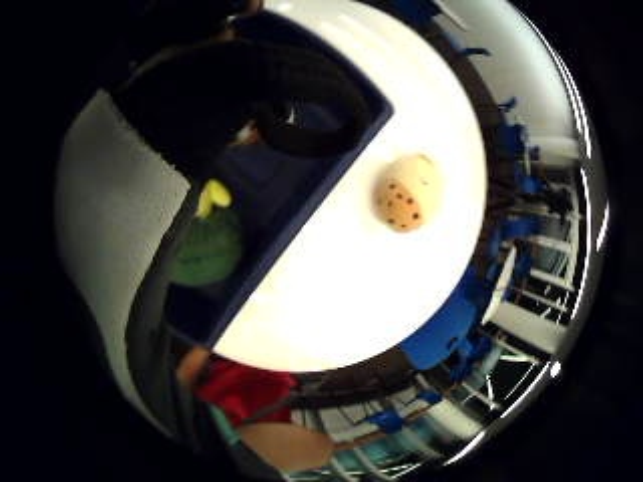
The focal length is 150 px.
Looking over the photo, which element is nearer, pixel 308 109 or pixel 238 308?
pixel 238 308

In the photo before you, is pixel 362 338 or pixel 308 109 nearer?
pixel 308 109

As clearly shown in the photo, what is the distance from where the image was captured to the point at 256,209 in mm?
219

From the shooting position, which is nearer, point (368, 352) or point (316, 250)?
point (316, 250)

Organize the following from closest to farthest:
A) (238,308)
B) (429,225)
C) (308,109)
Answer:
1. (238,308)
2. (308,109)
3. (429,225)

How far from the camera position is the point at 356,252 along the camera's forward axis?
280 mm

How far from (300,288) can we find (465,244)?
54.2 cm

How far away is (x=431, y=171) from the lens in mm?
208

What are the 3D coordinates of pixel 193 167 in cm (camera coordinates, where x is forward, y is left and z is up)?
(17.7, 21.1, 10.2)

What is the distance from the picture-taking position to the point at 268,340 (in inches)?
10.61

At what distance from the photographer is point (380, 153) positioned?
25.2 centimetres

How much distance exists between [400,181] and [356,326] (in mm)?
332

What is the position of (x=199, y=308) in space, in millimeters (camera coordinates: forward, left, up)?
(200, 228, -138)

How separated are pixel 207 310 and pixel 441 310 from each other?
96.3 cm

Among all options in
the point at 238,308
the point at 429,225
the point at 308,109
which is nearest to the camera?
the point at 238,308

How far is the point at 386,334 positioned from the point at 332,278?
29.3 cm

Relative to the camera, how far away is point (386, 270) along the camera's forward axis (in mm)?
311

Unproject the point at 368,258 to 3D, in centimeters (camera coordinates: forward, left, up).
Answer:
(29.1, -8.3, -5.2)

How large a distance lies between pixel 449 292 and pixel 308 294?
53.3 centimetres

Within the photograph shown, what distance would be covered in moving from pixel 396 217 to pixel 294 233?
0.555 feet

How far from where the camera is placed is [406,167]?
212 millimetres

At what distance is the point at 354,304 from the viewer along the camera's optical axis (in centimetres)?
30.7

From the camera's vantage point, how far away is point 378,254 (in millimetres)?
295
